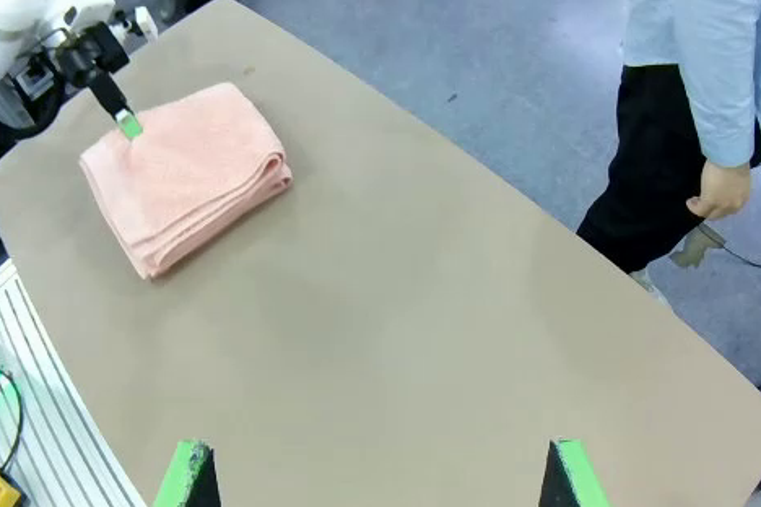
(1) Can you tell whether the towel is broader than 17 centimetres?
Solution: Yes
